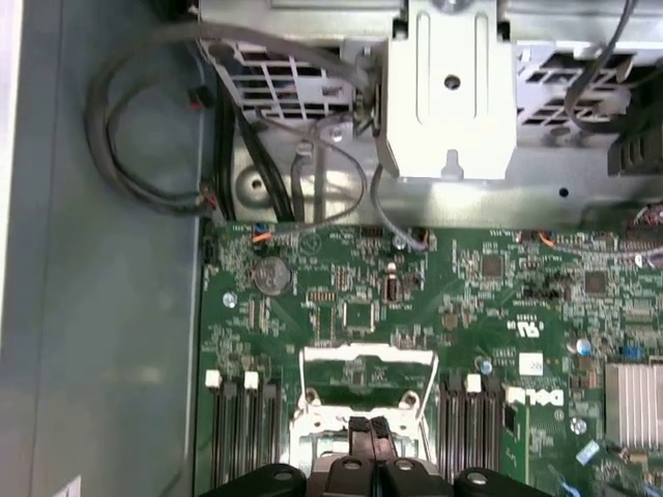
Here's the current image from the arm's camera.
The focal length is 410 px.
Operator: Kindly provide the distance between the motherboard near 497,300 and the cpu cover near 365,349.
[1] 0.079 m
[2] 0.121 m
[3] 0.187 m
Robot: [1]
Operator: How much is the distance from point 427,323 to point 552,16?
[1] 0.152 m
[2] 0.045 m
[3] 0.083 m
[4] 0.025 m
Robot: [1]
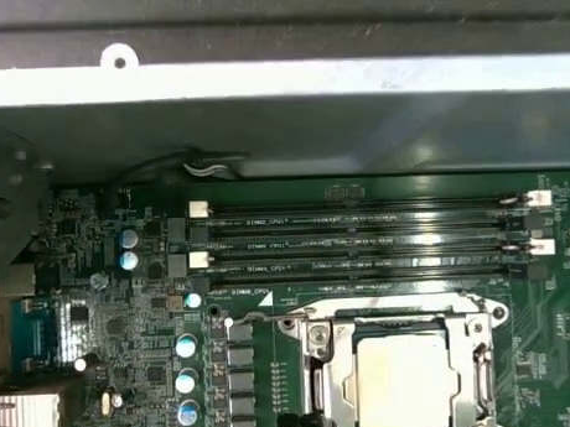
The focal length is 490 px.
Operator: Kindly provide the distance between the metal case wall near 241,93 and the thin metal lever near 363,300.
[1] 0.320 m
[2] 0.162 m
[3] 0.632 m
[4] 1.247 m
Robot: [2]
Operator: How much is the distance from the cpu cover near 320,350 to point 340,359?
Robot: 0.009 m
